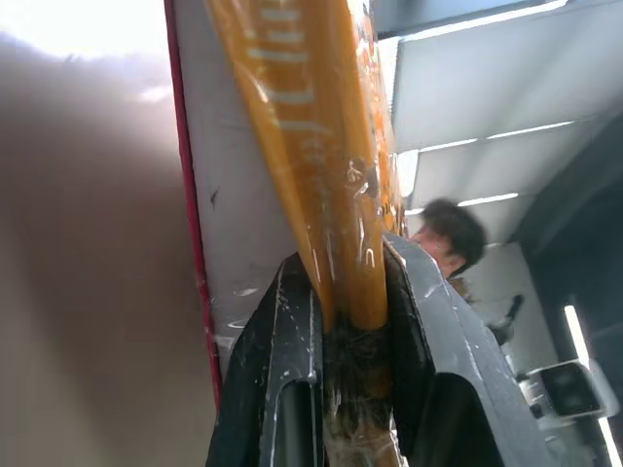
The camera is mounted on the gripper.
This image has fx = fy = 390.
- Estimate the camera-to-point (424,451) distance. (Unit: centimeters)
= 6.5
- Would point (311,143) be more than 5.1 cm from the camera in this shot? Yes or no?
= yes
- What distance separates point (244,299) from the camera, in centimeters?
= 9.2
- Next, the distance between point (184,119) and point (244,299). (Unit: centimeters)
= 4.4
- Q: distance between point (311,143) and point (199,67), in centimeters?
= 3.6
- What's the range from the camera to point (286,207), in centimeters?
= 7.0
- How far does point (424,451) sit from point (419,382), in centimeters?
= 1.4
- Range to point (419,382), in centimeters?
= 6.1
